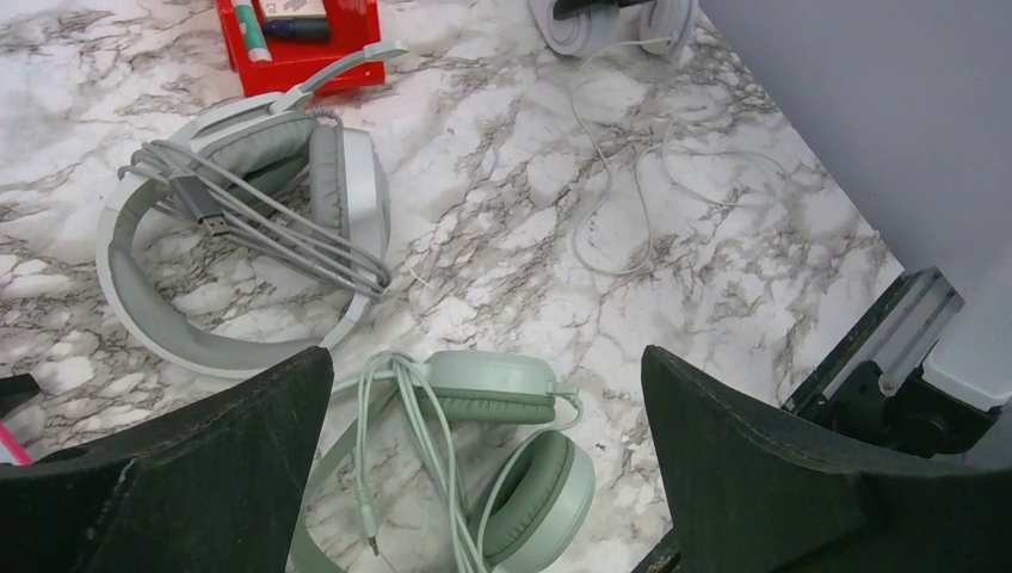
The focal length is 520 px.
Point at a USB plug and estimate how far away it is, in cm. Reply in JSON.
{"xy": [191, 191], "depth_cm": 31.8}
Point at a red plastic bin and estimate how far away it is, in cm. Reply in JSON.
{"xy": [346, 24], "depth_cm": 47.1}
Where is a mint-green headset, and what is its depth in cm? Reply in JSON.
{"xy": [469, 387], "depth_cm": 33.1}
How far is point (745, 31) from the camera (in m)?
0.72
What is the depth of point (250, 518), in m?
0.10
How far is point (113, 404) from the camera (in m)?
0.34
